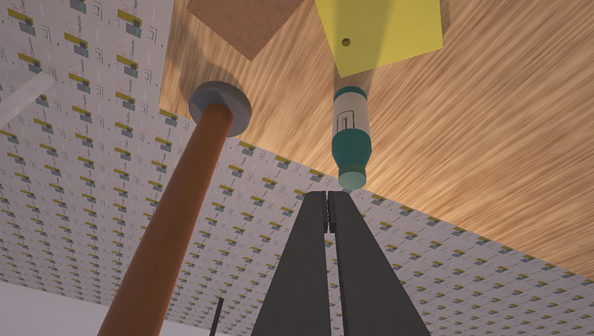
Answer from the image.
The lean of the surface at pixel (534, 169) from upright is 90 degrees.
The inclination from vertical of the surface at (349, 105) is 0 degrees.
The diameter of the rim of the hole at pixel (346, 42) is 0.01 metres.
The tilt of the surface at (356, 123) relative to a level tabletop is 90 degrees.
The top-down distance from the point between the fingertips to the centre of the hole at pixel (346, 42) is 0.07 metres.
